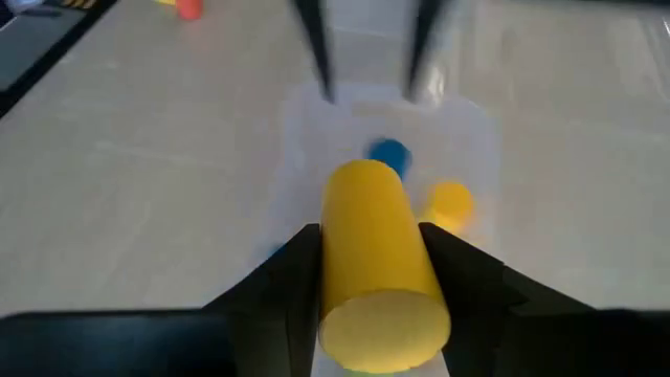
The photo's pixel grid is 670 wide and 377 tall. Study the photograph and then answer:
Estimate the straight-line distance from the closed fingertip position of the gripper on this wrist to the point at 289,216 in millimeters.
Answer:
180

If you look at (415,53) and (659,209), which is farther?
(659,209)

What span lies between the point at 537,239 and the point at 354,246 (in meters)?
0.24

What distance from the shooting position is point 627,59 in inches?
14.66

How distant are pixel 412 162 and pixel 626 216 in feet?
0.58

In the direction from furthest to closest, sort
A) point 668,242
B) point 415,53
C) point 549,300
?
point 668,242 → point 415,53 → point 549,300

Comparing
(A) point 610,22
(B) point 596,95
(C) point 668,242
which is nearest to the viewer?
(C) point 668,242

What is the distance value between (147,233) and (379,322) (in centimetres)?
26.2

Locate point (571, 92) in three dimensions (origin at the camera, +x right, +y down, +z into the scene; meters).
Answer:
(0.247, -0.100, 0.348)

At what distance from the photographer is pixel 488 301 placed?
63mm

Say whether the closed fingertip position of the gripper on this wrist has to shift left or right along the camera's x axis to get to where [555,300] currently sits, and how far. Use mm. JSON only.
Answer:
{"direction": "right", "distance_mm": 29}

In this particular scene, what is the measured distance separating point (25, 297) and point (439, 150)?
355 millimetres

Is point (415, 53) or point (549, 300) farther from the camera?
point (415, 53)

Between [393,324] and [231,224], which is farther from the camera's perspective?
[231,224]

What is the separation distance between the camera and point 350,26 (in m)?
0.41

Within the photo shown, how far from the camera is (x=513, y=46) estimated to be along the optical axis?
38.9 centimetres

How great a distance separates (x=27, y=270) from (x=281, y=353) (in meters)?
0.31

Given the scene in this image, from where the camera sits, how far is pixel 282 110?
345 mm

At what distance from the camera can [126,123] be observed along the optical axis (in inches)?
13.48

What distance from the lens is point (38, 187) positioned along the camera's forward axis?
0.30m

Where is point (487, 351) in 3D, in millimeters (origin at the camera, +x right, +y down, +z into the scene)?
(29, 31, 64)

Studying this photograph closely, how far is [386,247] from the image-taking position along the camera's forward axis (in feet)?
0.27

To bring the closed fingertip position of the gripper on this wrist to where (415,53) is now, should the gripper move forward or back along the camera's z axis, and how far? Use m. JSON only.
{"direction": "forward", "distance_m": 0.071}

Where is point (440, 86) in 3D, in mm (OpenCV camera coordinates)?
(114, -109, 358)

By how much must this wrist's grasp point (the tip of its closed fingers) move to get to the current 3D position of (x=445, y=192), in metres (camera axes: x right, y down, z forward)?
(0.062, -0.017, 0.108)

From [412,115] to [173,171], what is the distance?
23.4 cm

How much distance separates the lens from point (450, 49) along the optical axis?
1.274ft
